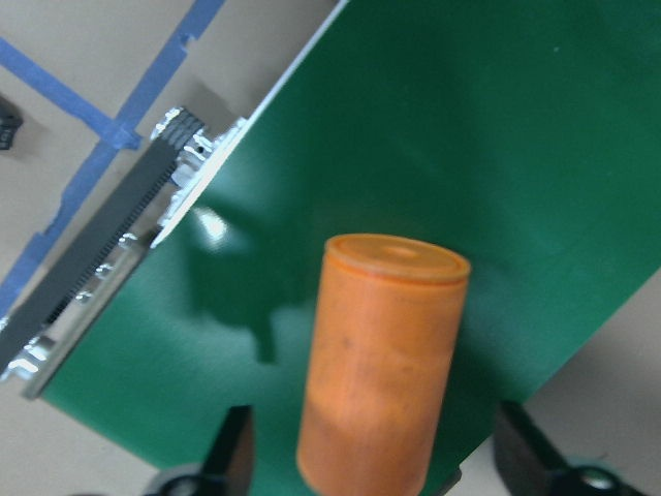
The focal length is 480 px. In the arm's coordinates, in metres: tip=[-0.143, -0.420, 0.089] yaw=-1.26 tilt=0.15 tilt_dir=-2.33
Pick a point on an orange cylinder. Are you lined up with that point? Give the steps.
Orange cylinder: pixel (382, 363)
Spot straight below the gripper: (370, 421)
Gap right in the picture ~ 0.002 m
Gap up in the picture ~ 0.027 m
Picture right, in the arm's axes = (cos(yaw), sin(yaw)) = (cos(-1.26), sin(-1.26)) = (0.306, -0.952)
Picture up, in the arm's axes = (-sin(yaw), cos(yaw)) = (0.952, 0.306)
Move = gap right * picture right + gap up * picture up = 0.002 * (0.306, -0.952) + 0.027 * (0.952, 0.306) = (0.026, 0.006) m
Goal = tip + move = (-0.143, -0.420) + (0.026, 0.006) = (-0.117, -0.414) m
Length of the move = sqrt(0.026**2 + 0.006**2) = 0.027 m
Lined up (within 0.02 m)? 0.027 >= 0.02, so no
